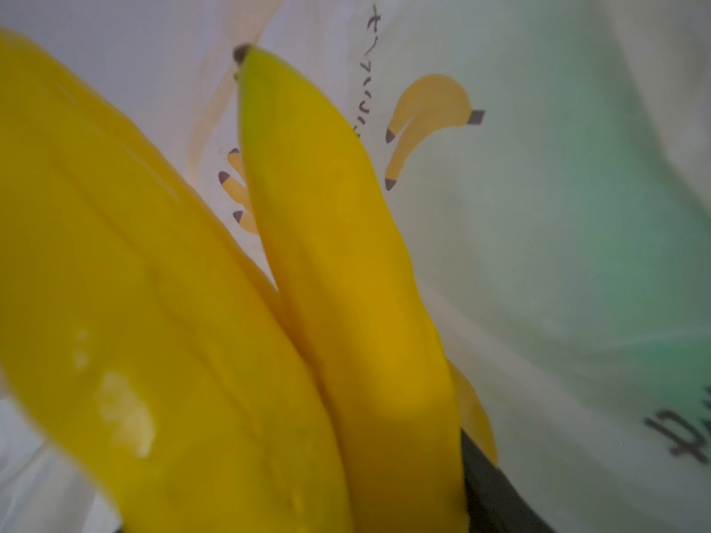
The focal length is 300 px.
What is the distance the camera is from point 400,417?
0.237 feet

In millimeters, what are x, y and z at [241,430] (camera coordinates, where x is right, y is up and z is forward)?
(-21, -28, 53)

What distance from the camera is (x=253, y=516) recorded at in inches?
2.06

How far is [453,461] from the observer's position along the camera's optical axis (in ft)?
0.23

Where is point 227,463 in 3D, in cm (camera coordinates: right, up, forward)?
(-2.3, -3.3, 5.2)

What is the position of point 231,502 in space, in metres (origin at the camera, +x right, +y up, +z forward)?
(-0.022, -0.039, 0.052)

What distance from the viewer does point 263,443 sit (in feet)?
0.18

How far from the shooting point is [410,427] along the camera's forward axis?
7.2 centimetres

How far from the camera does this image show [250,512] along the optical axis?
5.2cm

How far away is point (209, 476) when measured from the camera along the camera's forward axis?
0.167 feet

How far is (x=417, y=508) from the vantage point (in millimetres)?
71

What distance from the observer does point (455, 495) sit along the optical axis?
2.55 inches
